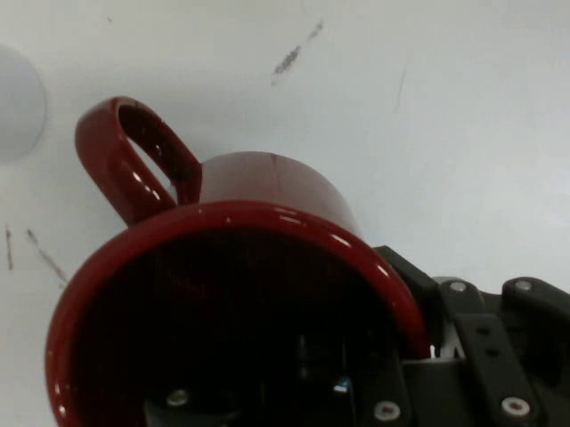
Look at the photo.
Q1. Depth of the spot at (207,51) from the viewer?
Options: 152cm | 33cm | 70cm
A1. 33cm

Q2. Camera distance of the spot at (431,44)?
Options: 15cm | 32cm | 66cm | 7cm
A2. 32cm

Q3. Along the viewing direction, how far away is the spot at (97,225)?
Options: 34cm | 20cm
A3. 34cm

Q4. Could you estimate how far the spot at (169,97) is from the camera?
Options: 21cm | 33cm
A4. 33cm

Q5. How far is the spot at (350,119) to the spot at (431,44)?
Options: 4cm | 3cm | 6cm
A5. 6cm

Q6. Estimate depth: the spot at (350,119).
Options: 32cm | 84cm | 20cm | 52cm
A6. 32cm

